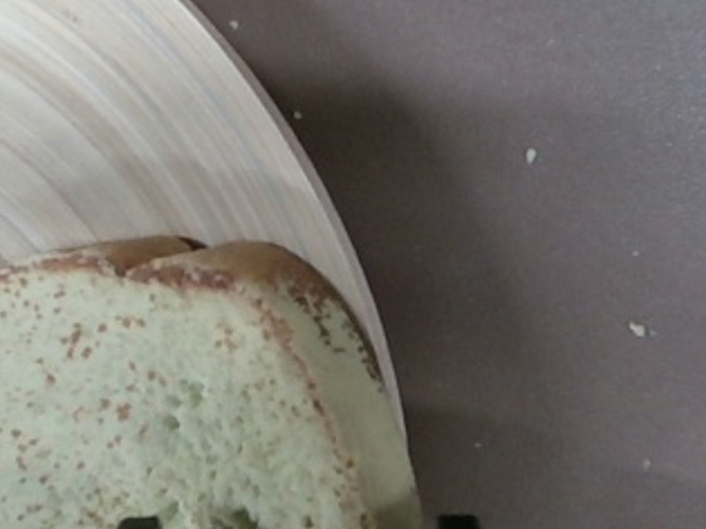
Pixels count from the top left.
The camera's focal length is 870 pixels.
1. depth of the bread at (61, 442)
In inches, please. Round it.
7 in.
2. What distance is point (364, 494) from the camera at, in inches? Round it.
6 in.
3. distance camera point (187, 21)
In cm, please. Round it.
16 cm.
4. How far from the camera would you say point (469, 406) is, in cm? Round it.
20 cm.
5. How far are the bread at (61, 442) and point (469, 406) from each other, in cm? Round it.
9 cm.
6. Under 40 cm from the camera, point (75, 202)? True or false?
True.
